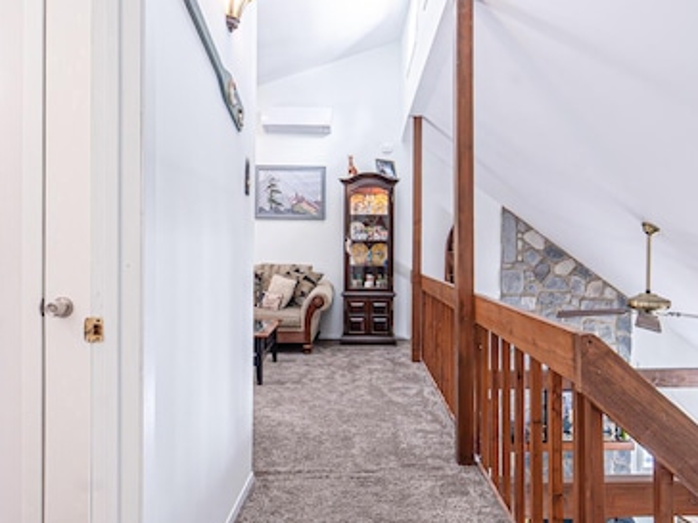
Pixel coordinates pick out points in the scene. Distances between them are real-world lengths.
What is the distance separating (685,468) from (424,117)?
15.9ft

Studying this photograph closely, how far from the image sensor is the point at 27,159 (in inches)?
79.4

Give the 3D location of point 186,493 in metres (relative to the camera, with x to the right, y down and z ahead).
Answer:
(-0.47, 0.67, 1.66)

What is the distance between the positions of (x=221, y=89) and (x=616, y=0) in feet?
5.18

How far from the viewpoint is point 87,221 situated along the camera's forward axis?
2005 mm

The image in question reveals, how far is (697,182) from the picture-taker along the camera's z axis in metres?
2.97

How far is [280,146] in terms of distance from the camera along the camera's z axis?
274 inches

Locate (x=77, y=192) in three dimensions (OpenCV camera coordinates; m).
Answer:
(-0.91, -0.23, 2.01)

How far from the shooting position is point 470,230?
2927mm

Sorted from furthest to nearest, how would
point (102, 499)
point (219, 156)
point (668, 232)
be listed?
point (668, 232), point (219, 156), point (102, 499)

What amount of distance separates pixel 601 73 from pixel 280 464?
2.44 meters

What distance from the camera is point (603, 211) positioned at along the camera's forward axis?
434 centimetres

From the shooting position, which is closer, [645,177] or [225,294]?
[225,294]

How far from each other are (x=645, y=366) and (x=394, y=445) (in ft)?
16.4

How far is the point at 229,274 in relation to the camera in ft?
7.68

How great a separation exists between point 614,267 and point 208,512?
16.2 ft

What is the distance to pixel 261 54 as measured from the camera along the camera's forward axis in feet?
19.9

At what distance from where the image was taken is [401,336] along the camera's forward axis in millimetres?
6826

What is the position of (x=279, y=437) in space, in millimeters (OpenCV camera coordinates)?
(-389, 987, 3214)

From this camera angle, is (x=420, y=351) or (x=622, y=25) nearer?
(x=622, y=25)

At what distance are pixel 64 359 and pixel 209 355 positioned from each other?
49cm

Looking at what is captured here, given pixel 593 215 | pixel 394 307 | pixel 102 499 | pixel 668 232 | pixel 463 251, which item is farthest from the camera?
pixel 394 307

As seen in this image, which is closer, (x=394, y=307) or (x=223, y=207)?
(x=223, y=207)
